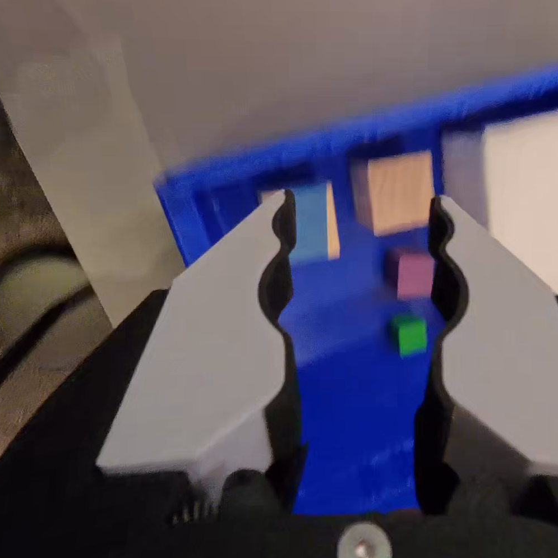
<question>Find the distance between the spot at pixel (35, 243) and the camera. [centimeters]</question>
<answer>96.6</answer>
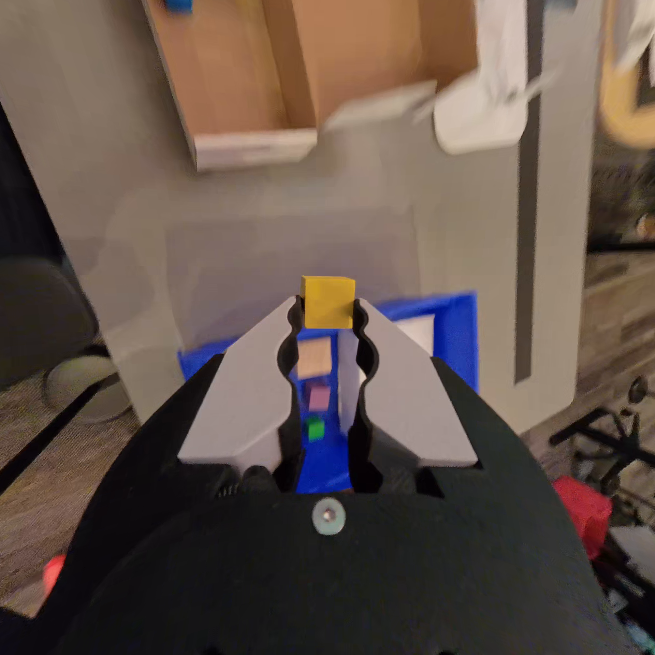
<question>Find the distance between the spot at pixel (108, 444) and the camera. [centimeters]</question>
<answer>89.6</answer>
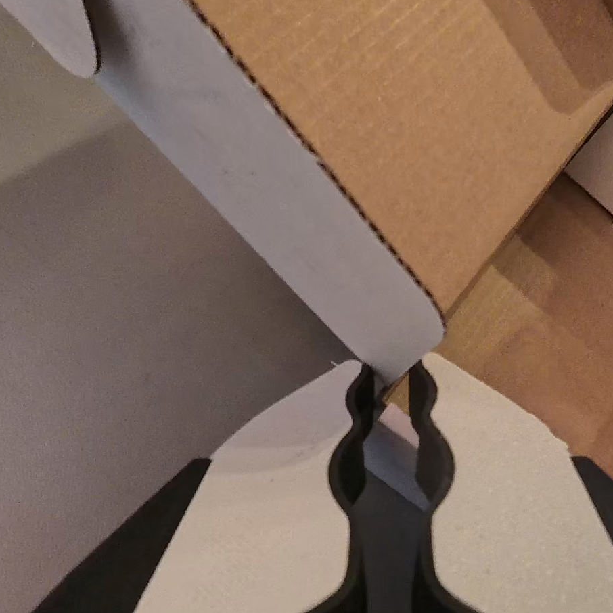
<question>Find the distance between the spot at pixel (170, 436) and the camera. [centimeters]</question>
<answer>16.4</answer>
